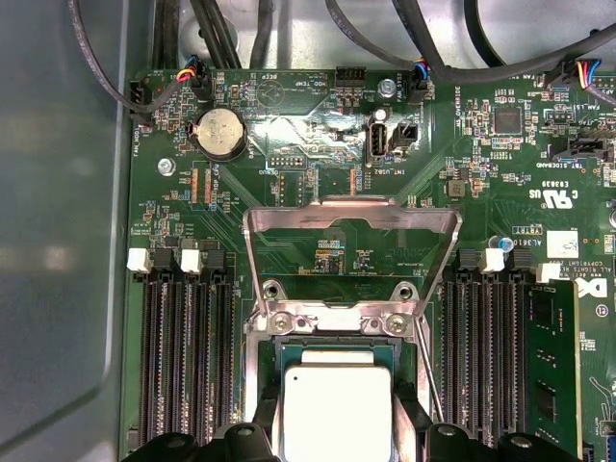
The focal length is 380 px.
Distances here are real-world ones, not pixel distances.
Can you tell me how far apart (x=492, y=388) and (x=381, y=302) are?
5.6 centimetres

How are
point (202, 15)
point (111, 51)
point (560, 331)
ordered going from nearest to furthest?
point (560, 331) < point (111, 51) < point (202, 15)

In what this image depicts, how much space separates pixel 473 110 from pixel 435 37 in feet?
0.146

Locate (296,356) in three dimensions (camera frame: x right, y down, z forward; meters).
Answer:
(-0.004, 0.047, 0.151)

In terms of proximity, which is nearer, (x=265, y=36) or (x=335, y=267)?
(x=335, y=267)

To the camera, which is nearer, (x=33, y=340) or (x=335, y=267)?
(x=33, y=340)

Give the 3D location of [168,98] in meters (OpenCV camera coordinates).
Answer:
(-0.055, -0.055, 0.152)

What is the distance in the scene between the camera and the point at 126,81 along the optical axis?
16.2cm

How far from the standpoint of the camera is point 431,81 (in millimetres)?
164

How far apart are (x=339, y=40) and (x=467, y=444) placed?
170 mm

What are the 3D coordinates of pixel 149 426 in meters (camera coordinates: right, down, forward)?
(-0.065, 0.079, 0.156)

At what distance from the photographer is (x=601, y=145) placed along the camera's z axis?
0.153 m

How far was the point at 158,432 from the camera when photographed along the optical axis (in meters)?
0.156

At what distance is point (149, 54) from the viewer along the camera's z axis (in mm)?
180

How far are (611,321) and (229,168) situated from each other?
17.3 cm

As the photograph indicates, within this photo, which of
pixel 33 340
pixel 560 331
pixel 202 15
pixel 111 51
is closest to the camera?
pixel 33 340

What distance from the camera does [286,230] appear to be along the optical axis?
16.2 centimetres

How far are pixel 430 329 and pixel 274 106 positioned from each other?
11.5 cm

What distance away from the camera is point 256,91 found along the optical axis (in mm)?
165

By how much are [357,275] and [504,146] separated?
84mm

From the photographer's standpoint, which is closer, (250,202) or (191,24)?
(250,202)

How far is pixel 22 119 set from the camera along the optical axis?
4.22 inches

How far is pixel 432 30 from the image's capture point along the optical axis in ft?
0.590
